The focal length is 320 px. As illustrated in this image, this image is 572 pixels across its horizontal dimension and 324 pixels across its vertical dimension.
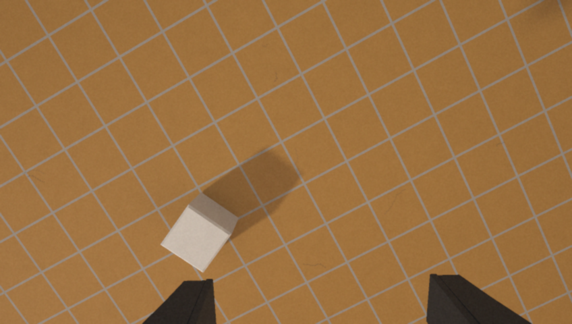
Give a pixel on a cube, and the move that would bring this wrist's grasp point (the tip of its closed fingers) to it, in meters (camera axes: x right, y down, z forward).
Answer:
(200,231), offset (-0.056, -0.004, 0.076)

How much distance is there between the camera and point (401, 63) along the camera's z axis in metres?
0.185

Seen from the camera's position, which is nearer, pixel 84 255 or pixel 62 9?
pixel 62 9

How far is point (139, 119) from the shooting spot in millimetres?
190

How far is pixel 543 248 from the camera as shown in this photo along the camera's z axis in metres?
0.203

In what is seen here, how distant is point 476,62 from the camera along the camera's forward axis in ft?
0.606

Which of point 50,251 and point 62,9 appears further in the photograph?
point 50,251

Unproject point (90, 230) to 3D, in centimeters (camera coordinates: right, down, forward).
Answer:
(-12.1, 4.2, 20.0)

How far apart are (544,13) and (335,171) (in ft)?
0.476

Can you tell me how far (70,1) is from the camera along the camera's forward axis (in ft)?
0.588

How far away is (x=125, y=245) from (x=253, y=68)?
13.4cm

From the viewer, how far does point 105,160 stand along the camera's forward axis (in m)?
0.193

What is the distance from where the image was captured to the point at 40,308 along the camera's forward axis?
0.209m

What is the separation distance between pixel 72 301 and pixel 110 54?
0.157 metres

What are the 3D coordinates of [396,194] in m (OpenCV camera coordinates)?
(0.068, 0.020, 0.197)

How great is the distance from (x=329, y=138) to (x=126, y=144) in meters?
0.121

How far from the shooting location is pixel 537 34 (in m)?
0.182
